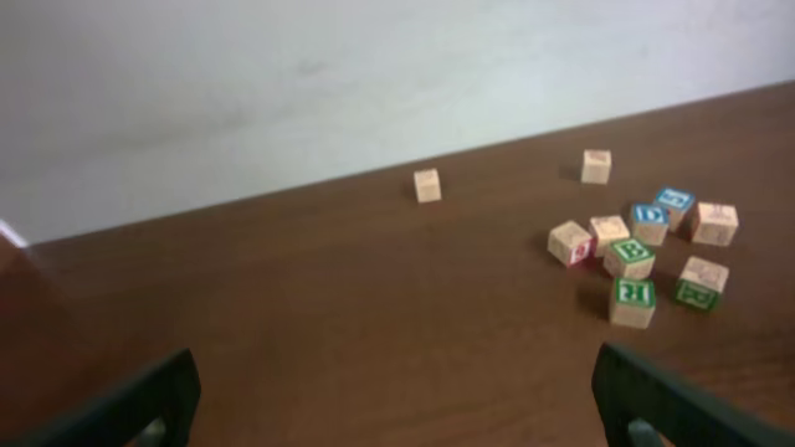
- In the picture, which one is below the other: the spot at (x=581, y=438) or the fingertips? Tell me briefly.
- In the picture, the spot at (x=581, y=438) is below the fingertips.
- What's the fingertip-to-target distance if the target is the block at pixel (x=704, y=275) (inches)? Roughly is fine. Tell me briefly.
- My estimate: 14 inches.
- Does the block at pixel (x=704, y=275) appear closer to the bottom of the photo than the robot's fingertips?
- No.
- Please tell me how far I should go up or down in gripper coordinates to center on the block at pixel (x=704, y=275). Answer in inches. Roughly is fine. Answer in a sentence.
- Move the gripper 5 inches down.
